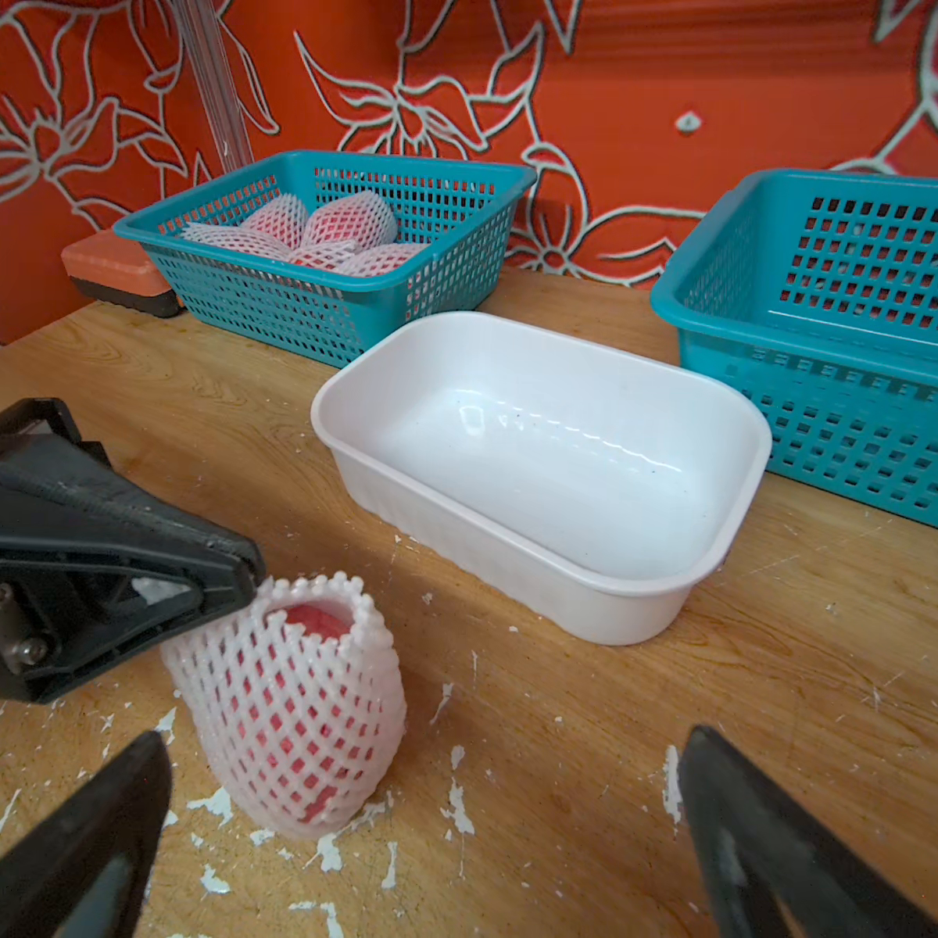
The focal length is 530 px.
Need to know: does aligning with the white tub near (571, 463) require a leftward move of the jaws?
no
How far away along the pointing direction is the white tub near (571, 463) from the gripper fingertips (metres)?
0.266
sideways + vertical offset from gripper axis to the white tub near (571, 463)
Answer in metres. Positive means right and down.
[0.098, 0.081]
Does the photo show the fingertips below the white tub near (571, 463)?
yes
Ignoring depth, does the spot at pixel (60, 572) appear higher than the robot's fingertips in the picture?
yes
